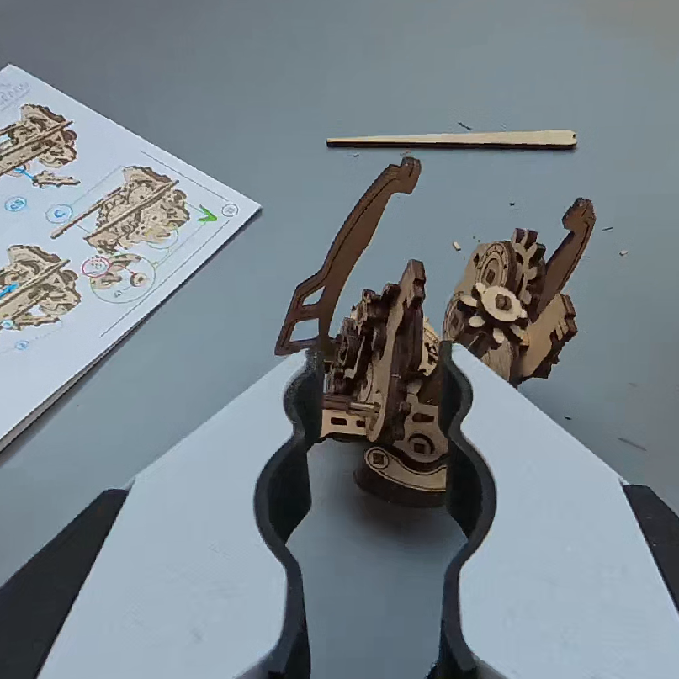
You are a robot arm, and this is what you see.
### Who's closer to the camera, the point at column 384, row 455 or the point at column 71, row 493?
The point at column 384, row 455.

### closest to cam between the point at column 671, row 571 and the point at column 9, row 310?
The point at column 671, row 571.

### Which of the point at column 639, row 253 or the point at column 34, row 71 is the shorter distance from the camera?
The point at column 639, row 253.

